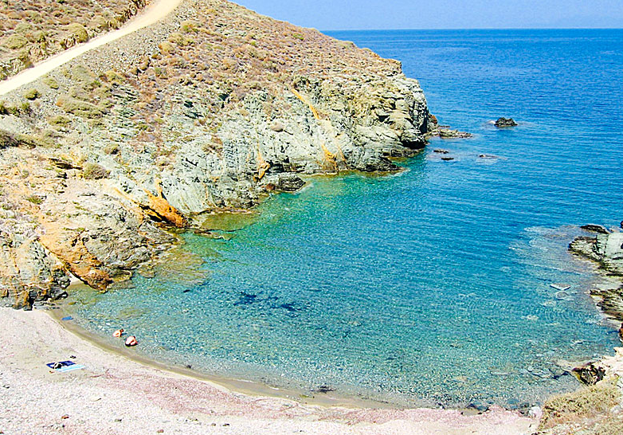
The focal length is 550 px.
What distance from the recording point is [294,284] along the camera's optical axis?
3530cm

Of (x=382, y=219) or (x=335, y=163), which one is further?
(x=335, y=163)

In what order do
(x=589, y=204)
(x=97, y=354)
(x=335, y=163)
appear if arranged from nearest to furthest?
(x=97, y=354), (x=589, y=204), (x=335, y=163)

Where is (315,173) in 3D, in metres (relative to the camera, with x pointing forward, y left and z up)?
(56.97, -0.45, 4.62)

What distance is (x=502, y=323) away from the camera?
30.9 metres

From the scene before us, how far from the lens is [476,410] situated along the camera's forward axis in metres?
24.4

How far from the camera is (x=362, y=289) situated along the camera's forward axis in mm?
34687

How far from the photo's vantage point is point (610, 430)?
1892 centimetres

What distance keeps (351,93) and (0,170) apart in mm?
38669

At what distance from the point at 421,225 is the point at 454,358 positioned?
18.1m

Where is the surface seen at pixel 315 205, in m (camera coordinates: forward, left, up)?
(49.10, -0.32, 1.11)

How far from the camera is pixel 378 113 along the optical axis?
2518 inches

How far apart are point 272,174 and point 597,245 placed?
2914cm

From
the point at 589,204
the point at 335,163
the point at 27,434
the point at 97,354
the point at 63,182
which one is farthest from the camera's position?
the point at 335,163

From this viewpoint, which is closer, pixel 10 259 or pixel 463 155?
pixel 10 259

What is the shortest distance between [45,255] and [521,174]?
147 feet

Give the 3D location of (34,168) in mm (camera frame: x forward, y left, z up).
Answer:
(40320, 20573, 3642)

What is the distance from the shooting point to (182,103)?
53795mm

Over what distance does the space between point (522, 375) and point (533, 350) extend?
2.40 metres

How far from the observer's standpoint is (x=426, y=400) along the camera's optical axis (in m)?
25.1

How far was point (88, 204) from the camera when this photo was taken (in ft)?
127

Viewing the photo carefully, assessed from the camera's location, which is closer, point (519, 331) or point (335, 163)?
point (519, 331)

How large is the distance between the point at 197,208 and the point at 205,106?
13801 millimetres
